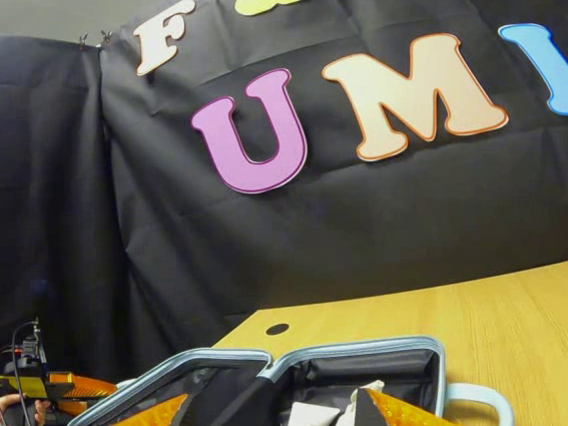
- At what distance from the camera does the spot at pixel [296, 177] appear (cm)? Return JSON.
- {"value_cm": 82.0}
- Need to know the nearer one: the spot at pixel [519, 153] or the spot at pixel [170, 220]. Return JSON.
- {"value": "spot at pixel [519, 153]"}
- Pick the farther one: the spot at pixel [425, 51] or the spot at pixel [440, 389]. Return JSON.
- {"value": "spot at pixel [425, 51]"}
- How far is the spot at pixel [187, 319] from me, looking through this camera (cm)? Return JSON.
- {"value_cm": 100.2}
